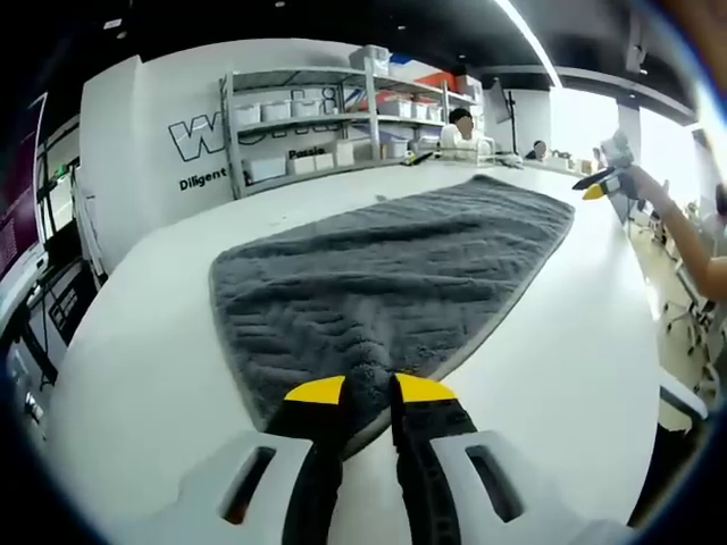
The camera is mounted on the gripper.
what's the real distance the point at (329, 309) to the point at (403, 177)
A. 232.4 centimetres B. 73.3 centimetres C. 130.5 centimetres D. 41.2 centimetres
B
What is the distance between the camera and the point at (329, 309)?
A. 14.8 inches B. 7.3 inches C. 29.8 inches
B
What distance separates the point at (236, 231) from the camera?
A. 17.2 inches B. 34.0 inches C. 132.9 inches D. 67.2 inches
A
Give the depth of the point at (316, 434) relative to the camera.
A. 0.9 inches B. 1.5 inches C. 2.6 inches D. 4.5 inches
C
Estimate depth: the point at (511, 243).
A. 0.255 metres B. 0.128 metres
A
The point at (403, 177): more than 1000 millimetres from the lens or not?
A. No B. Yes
A
